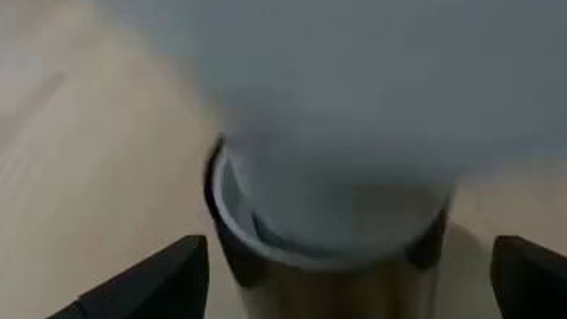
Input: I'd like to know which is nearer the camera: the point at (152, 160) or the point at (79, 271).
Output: the point at (79, 271)
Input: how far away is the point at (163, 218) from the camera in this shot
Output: ~18.3 cm
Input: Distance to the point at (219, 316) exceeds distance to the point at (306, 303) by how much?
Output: ~6.3 cm
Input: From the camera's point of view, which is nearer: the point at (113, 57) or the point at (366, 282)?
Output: the point at (366, 282)
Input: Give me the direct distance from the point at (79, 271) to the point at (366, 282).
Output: ~11.9 cm
